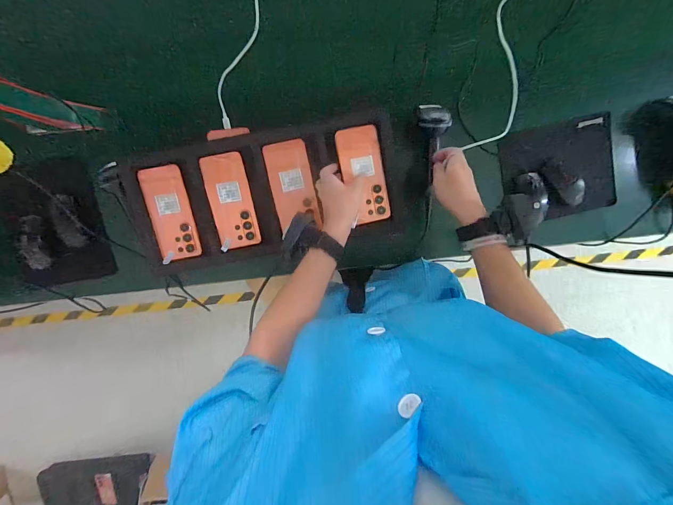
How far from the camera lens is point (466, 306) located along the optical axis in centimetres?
38.9

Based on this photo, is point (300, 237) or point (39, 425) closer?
point (300, 237)

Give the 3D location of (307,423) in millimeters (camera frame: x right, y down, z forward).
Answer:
(-25, 148, 262)

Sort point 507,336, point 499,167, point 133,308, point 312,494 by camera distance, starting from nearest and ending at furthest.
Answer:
point 312,494, point 507,336, point 499,167, point 133,308

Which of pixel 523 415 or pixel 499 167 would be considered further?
pixel 499 167

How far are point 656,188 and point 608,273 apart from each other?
0.555m

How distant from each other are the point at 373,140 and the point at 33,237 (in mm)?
702

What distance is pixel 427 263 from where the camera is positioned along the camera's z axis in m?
0.601

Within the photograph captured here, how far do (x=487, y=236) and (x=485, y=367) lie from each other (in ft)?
0.769

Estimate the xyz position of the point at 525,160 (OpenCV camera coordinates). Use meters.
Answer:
(0.390, -0.190, 0.626)

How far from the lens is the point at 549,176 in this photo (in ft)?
2.038

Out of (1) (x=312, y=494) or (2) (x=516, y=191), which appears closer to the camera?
(1) (x=312, y=494)

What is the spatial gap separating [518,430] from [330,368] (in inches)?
6.43

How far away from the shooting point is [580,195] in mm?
609

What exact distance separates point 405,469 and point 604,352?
22.4 centimetres

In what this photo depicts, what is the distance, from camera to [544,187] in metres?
0.627

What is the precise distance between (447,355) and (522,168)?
0.516 m

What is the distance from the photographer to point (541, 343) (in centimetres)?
28.9

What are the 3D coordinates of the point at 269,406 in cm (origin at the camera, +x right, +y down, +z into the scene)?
(-6.4, 14.5, 28.7)

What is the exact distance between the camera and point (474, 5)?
480mm

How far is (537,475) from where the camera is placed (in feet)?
0.586

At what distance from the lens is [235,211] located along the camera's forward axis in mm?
559

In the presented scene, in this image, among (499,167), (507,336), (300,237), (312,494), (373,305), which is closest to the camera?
(312,494)
